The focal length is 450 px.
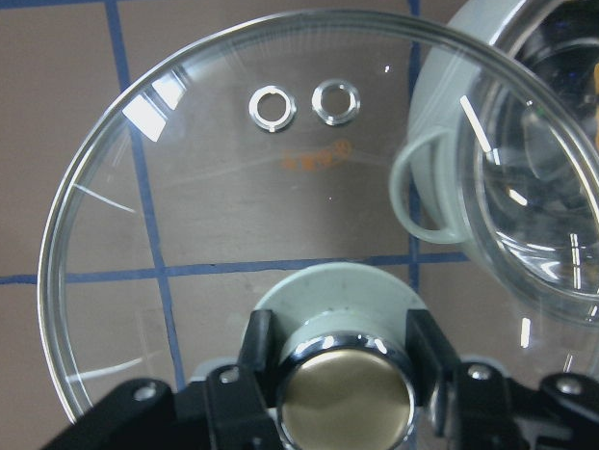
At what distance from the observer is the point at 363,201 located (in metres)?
0.404

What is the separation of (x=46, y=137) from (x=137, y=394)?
1.193ft

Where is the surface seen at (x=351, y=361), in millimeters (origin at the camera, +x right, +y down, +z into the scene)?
(15, 38, 124)

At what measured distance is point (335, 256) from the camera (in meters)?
0.421

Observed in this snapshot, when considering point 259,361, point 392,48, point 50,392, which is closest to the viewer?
point 259,361

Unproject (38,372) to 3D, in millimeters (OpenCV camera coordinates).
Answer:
(-270, 152, 470)

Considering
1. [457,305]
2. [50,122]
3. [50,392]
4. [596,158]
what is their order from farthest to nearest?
1. [50,392]
2. [457,305]
3. [50,122]
4. [596,158]

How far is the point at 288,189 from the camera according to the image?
40.3 cm

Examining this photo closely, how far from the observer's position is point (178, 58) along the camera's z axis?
17.1 centimetres

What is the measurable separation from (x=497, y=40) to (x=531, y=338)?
12.49 inches

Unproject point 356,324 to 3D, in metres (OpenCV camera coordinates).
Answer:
(0.017, 0.030, 0.134)

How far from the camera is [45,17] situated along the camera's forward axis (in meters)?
0.366

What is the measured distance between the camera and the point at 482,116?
215 mm

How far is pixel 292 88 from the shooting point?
1.236ft

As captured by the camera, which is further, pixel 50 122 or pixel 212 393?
pixel 50 122

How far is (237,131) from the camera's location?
389mm

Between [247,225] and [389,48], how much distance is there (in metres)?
0.194

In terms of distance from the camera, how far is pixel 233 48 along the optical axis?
0.574ft

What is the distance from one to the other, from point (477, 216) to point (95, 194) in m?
0.324

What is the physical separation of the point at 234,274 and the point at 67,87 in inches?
8.47

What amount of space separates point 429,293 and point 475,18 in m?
0.247

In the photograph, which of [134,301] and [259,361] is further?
[134,301]

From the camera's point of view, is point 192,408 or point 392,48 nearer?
point 192,408
